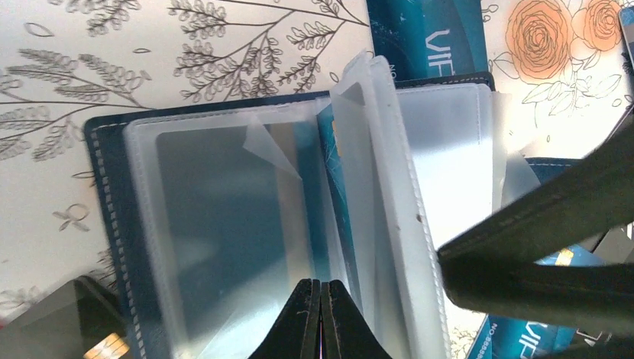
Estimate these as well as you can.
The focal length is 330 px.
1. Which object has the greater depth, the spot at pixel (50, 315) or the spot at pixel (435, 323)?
the spot at pixel (50, 315)
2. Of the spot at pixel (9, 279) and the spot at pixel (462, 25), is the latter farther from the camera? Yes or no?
yes
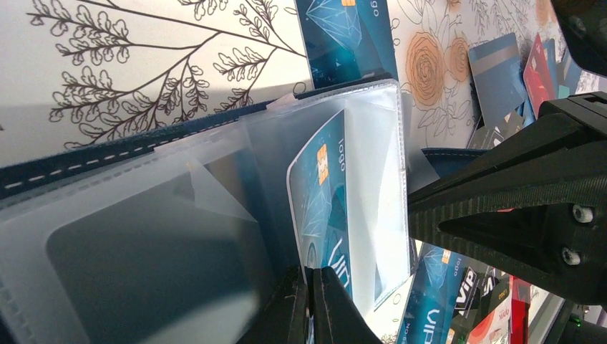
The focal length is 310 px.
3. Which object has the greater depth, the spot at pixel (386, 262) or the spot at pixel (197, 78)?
the spot at pixel (386, 262)
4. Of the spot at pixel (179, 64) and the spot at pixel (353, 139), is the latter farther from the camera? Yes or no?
yes
